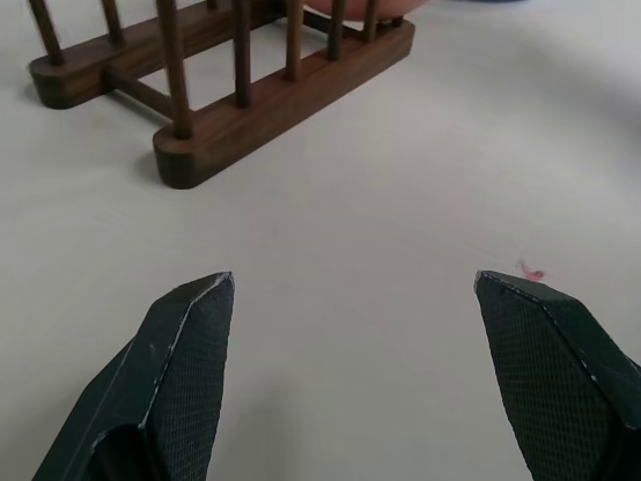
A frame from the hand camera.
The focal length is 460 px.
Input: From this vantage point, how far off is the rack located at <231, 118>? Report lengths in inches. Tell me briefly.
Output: It's 8.8 inches away.
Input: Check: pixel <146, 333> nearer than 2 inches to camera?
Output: no
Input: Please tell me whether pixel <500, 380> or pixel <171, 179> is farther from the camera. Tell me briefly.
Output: I think pixel <171, 179>.
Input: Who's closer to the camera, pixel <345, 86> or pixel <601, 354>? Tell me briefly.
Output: Pixel <601, 354>, it seems.
